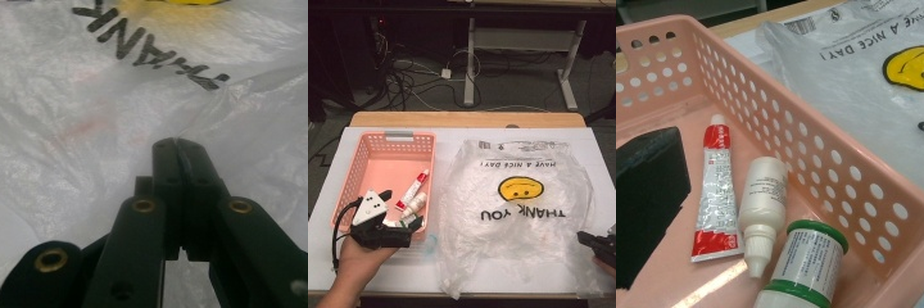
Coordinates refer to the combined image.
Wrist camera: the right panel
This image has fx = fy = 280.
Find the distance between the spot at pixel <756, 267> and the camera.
165 mm.
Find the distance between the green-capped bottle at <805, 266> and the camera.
144 mm.
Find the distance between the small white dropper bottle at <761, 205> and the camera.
181 mm.
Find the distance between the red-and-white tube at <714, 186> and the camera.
216 mm.
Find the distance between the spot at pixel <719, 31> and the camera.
490 mm.
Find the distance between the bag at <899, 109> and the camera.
276 mm.
